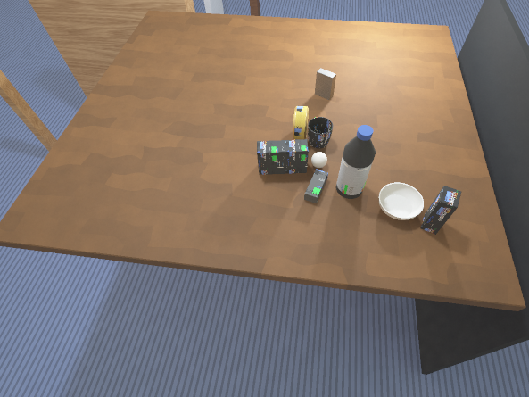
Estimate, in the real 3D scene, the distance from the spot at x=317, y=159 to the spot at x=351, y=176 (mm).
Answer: 122
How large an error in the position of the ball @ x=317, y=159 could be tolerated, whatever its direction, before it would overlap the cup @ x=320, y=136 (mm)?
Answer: 33
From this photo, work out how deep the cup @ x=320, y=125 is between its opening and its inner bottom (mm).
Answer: 56
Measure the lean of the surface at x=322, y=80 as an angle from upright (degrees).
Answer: 0
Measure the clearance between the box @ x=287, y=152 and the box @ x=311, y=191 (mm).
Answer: 23
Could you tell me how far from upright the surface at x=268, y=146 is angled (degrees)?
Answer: 90
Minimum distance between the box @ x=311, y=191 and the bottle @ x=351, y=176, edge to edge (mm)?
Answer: 26
